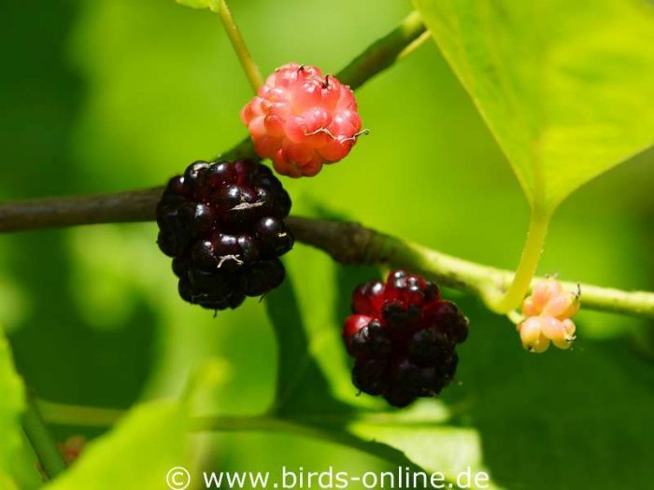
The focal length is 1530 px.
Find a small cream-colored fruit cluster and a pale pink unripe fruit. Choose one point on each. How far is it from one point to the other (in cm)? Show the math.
Small cream-colored fruit cluster: pixel (548, 316), depth ~ 14.6 cm
Pale pink unripe fruit: pixel (302, 119), depth ~ 14.5 cm
Offset in the image plane ~ 3.0 cm
Depth offset = 14.6 - 14.5 = 0.1 cm
Total distance = sqrt(offset in the image plane**2 + depth offset**2) = sqrt(3.0**2 + 0.1**2) = 3.0 cm
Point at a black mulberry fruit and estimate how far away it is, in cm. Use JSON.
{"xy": [224, 231], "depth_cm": 14.8}
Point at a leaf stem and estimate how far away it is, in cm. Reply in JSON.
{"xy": [522, 268], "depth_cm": 14.4}
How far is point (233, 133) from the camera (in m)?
0.209
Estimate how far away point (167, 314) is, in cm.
20.2
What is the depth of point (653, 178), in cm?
21.6
